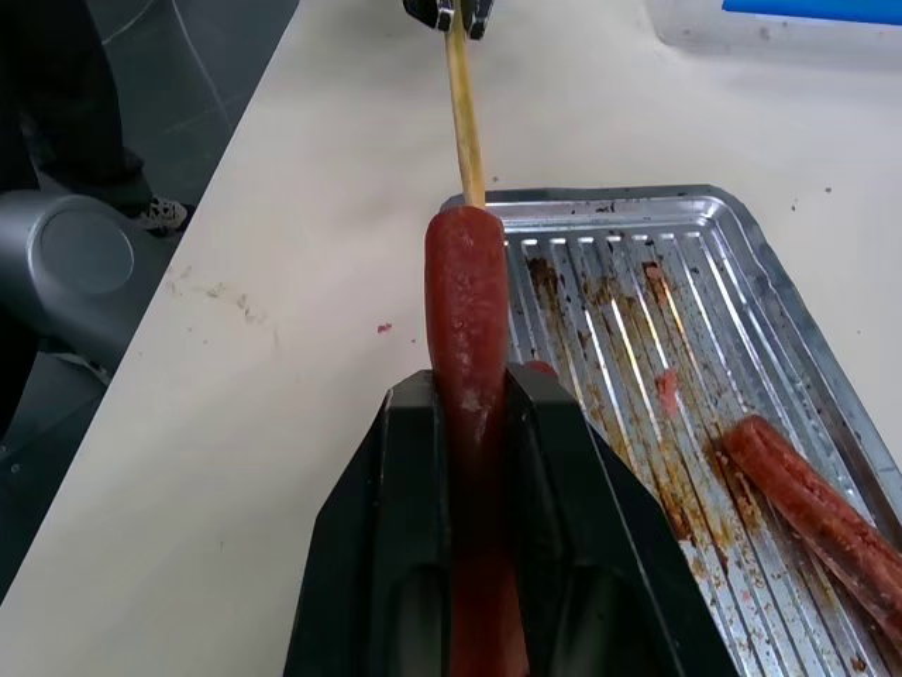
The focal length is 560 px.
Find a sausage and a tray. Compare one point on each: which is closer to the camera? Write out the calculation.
Sausage: pixel (847, 543), depth ≈ 16.5 cm
Tray: pixel (640, 285), depth ≈ 22.3 cm
Comparison: 16.5 < 22.3
Closer to the camera: sausage
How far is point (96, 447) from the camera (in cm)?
16.9
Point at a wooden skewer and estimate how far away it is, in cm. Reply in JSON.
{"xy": [455, 41], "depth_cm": 13.2}
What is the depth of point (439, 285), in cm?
9.2
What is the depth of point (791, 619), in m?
0.168
